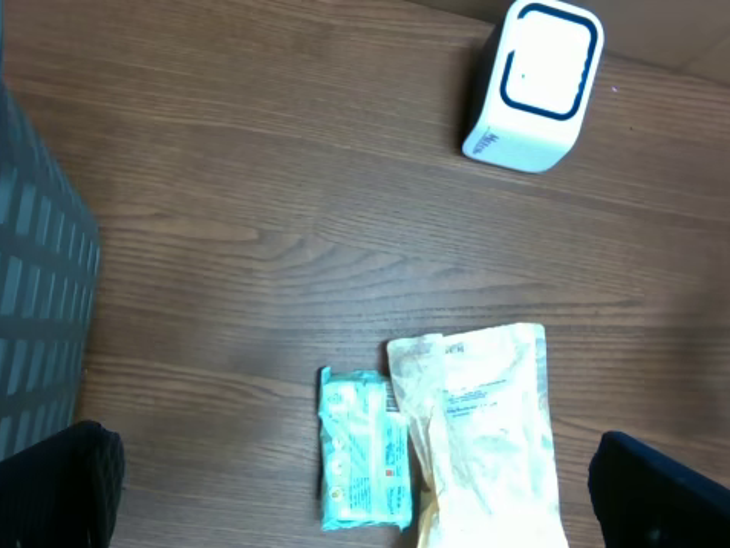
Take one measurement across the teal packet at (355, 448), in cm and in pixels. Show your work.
Real size ≈ 6.7 cm
Edges: (321, 449), (405, 447)
Apparent size = √((405 − 321)² + (449 − 447)²) = 84 px
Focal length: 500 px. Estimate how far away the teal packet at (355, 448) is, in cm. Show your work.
Distance from the camera = focal length × real size ÷ apparent size = 500 × 6.7 ÷ 84 = 39.9 cm
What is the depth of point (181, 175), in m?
0.427
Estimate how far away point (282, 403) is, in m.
0.413
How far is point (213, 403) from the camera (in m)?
0.404
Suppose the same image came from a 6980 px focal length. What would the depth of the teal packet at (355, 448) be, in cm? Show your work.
Distance from the camera = focal length × real size ÷ apparent size = 6980 × 6.7 ÷ 84 = 556.7 cm
